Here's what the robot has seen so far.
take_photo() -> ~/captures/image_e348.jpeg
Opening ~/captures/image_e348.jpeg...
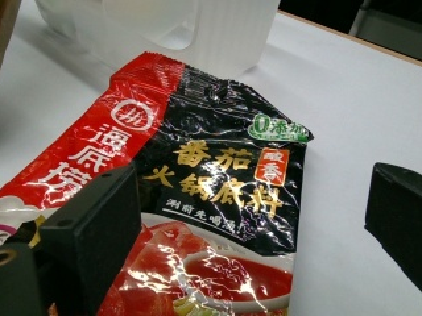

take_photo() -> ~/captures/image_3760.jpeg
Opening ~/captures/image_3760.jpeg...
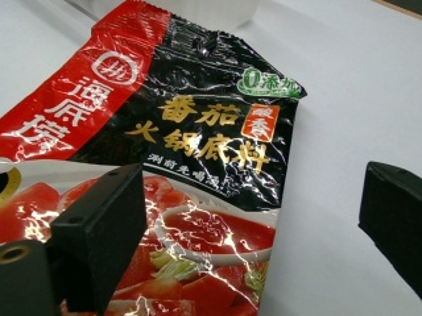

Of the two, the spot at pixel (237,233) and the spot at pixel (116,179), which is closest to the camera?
The spot at pixel (116,179), by the look of it.
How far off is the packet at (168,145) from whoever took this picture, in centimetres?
15.2 centimetres or so.
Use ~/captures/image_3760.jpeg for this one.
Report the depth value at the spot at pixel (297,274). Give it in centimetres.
About 13.6 centimetres from the camera.
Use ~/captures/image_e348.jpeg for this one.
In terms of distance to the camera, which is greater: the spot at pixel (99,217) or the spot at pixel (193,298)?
The farther one is the spot at pixel (193,298).
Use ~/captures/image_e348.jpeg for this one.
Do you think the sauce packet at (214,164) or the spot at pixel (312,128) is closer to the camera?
That would be the sauce packet at (214,164).
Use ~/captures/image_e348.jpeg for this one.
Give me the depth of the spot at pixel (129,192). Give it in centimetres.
Around 8.5 centimetres.
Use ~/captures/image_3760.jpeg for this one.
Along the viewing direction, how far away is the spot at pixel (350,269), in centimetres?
Roughly 13.9 centimetres from the viewpoint.
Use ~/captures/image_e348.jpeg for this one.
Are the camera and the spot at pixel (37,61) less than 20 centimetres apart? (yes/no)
no
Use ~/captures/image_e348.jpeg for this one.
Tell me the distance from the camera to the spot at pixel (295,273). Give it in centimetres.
Depth: 15.0 centimetres.
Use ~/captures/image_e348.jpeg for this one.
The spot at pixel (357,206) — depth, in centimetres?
18.5 centimetres from the camera.
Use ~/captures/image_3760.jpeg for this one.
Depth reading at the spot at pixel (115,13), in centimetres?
Roughly 19.5 centimetres.
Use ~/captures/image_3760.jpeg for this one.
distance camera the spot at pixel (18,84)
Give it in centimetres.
Roughly 20.5 centimetres.
